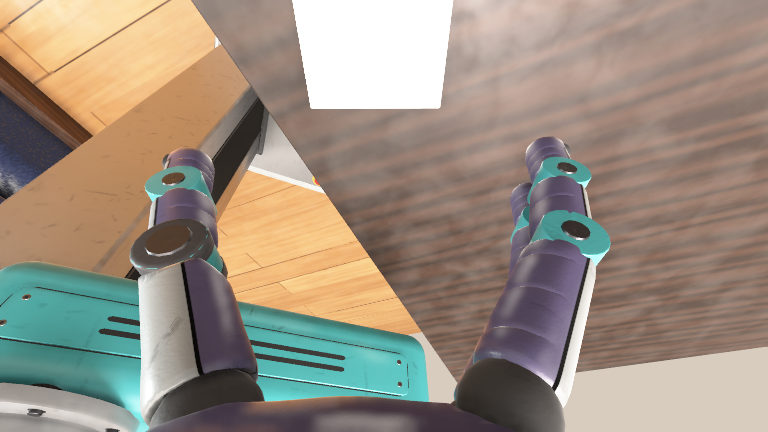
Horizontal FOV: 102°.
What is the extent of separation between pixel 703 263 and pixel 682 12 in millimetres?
318

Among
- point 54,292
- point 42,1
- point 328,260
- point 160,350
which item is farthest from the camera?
point 328,260

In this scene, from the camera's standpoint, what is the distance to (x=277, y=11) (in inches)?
7.87

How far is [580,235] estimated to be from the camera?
0.229 ft

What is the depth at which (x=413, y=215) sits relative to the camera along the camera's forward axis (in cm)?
32.1

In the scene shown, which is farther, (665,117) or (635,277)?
(635,277)

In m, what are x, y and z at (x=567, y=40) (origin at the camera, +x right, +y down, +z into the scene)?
(0.124, -0.118, 0.211)

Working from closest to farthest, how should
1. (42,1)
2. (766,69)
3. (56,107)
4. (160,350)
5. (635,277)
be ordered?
1. (160,350)
2. (766,69)
3. (635,277)
4. (42,1)
5. (56,107)

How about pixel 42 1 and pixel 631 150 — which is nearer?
pixel 631 150

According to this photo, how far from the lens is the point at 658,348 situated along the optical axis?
1.735 ft

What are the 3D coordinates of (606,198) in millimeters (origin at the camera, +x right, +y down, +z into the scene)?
(217, -17, 305)

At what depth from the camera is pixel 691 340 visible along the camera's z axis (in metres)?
0.51

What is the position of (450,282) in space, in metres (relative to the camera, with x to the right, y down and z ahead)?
(0.085, 0.085, 0.401)

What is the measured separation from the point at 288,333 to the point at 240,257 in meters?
1.48

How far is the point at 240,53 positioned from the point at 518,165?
23.8 cm

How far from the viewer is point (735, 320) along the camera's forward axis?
0.46 metres

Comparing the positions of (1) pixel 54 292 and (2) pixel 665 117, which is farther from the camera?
(2) pixel 665 117

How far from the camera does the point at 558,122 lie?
25.1 centimetres

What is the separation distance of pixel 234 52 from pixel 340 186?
0.13 metres

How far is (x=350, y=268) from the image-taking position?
1.61 metres

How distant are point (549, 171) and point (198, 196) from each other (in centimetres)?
10.3

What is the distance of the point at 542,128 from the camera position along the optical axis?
25.5 cm

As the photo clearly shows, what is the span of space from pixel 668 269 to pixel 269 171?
88.0 centimetres
